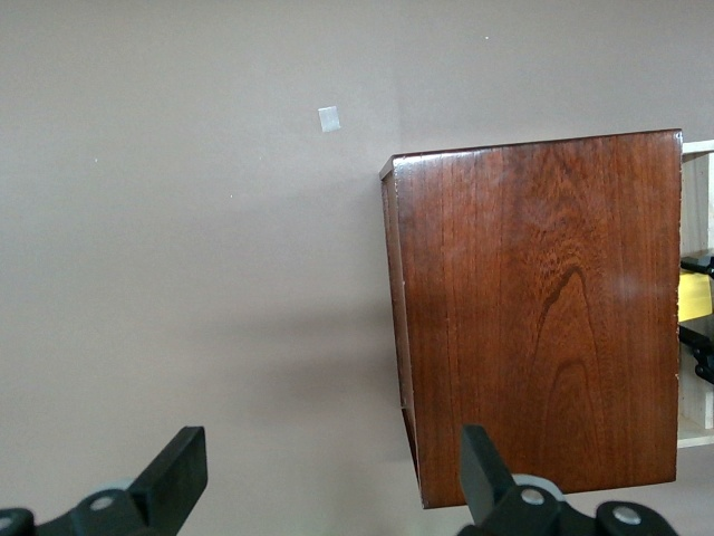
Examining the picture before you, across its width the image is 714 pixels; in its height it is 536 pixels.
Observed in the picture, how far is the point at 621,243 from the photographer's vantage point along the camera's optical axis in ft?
1.28

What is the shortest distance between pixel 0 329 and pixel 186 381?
266 mm

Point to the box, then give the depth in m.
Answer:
(536, 314), 0.398 m

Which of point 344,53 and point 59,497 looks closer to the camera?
point 344,53

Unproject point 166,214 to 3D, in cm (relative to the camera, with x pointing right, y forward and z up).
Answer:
(-26.1, 58.0, 7.8)

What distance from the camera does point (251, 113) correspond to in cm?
56.2

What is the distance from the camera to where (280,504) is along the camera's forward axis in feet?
2.13

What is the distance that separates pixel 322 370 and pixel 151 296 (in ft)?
0.85

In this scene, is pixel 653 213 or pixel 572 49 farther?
pixel 572 49

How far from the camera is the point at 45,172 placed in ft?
1.86

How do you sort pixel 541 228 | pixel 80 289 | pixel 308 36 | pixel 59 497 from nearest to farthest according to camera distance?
pixel 541 228 < pixel 308 36 < pixel 80 289 < pixel 59 497

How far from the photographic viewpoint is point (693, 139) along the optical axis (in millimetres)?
581

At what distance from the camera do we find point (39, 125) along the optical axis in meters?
0.56

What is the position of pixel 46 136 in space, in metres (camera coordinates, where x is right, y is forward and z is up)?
(-0.411, 0.561, 0.178)

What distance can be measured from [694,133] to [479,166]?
415 mm

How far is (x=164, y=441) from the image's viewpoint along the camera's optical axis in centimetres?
63.1

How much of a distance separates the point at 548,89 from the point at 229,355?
0.56 m

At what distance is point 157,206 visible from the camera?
1.897ft
